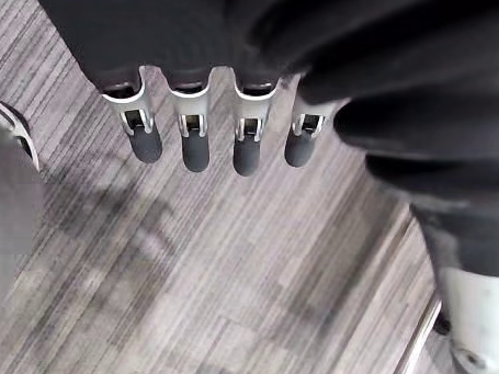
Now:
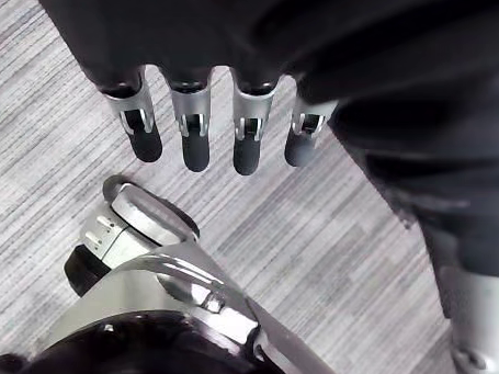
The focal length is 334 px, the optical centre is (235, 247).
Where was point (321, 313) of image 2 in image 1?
[207, 198]
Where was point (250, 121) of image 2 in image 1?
on the gripper
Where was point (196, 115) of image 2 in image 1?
on the gripper
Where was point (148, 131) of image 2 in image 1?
on the gripper
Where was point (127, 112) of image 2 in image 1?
on the gripper
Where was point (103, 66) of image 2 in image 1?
on the gripper
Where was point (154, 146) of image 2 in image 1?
on the gripper
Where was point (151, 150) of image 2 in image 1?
on the gripper
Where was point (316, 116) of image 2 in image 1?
on the gripper
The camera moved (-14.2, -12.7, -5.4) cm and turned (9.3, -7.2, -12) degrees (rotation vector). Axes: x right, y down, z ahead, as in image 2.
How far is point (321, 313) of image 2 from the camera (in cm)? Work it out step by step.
Match in image 1: (207, 198)
Lens distortion: small
Corrected for the turn = (207, 198) rotated by (-9.3, 7.2, 12) degrees = (254, 252)
Shift in x = 254 - 321 = -67 px
Pixels from centre = 254 - 235 = 19 px
Depth = (focal length · move right - pixels from centre · move ahead) / shift = (334 · (-14.2) - 19 · (-5.4)) / (-67) = (-4742.8 - (-102.6)) / (-67) = -4640.2 / (-67) = 69.3 cm
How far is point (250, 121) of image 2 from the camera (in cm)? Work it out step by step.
Match in image 1: it moves with the camera, so can't triangulate
Depth by eye ≈ 14.6 cm
